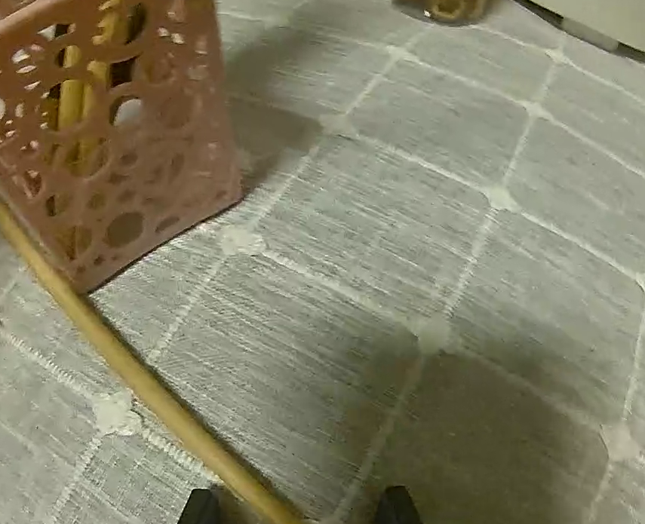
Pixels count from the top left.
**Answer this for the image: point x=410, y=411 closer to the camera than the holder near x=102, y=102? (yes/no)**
No

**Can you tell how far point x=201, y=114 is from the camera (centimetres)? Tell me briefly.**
The camera is separated from point x=201, y=114 by 12.6 centimetres.

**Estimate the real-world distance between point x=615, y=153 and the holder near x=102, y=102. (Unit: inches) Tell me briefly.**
The holder near x=102, y=102 lies at a distance from point x=615, y=153 of about 8.5 inches.

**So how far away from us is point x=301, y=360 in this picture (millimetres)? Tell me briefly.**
From the viewpoint of this photo, point x=301, y=360 is 133 millimetres away.

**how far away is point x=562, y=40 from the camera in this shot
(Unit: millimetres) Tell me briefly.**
From the lens, point x=562, y=40 is about 249 millimetres away.

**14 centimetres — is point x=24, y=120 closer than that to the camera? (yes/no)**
Yes

